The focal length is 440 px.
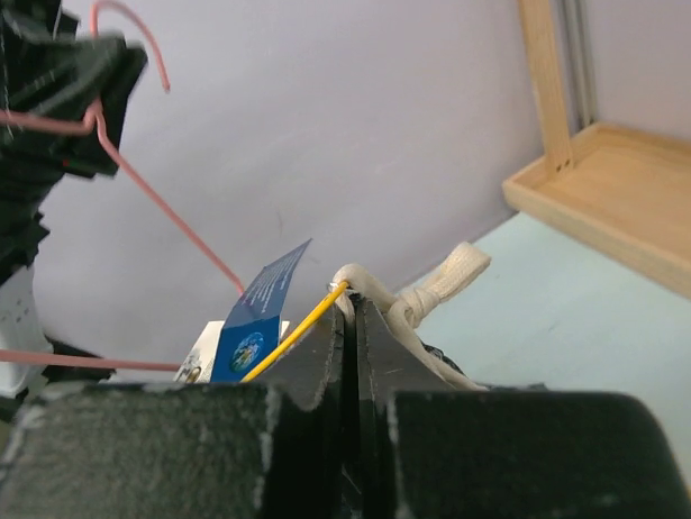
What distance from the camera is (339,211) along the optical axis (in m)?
0.77

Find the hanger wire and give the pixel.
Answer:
(164,206)

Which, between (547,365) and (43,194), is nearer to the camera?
(43,194)

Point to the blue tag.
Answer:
(261, 312)

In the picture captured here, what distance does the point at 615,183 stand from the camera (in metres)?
0.76

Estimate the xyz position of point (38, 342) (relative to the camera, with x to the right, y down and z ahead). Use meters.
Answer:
(-0.321, 0.087, 0.463)

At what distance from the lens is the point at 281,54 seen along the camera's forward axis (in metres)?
0.62

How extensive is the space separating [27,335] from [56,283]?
0.831 feet

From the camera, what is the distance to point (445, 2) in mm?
667

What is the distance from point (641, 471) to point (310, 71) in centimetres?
68.5

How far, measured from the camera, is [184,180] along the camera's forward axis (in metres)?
0.65

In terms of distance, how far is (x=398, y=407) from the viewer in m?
0.04

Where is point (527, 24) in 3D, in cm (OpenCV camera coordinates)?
(28.2, -36.5, 66.7)

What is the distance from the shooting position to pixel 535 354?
0.59 metres

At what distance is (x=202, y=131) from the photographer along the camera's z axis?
2.075 ft

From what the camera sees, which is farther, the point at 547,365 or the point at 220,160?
the point at 220,160

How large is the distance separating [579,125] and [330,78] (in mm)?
531

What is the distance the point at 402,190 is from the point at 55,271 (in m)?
0.57

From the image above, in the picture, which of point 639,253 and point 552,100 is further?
point 552,100
